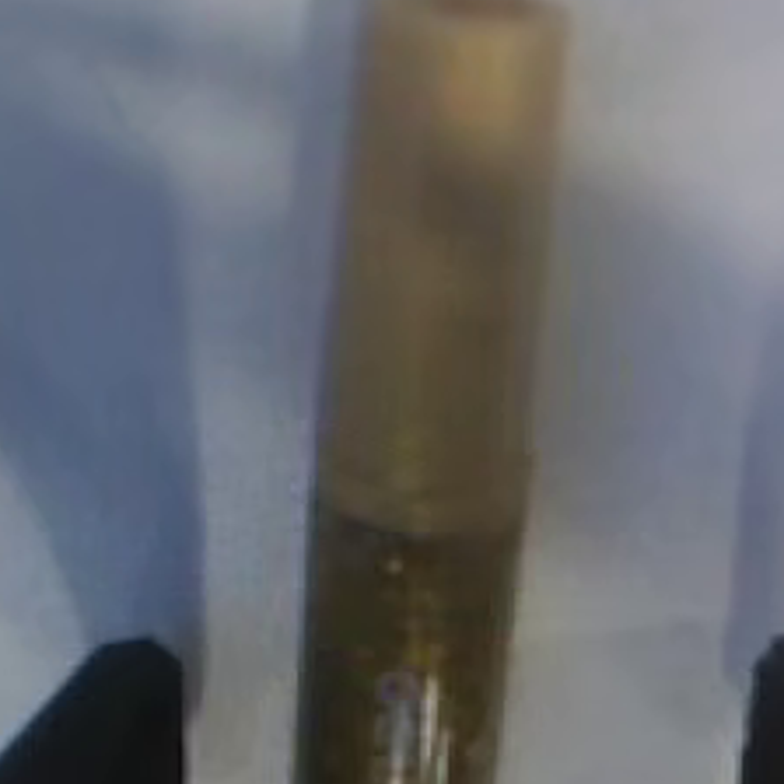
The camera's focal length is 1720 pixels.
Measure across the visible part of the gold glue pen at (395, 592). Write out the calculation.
Actual size ≈ 1.3 cm
Edges: (311, 584), (513, 605)
Size in pixels = √((513 − 311)² + (605 − 584)²) = 203 px
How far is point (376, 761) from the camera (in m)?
0.111
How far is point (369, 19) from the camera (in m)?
0.100
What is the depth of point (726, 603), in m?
0.121
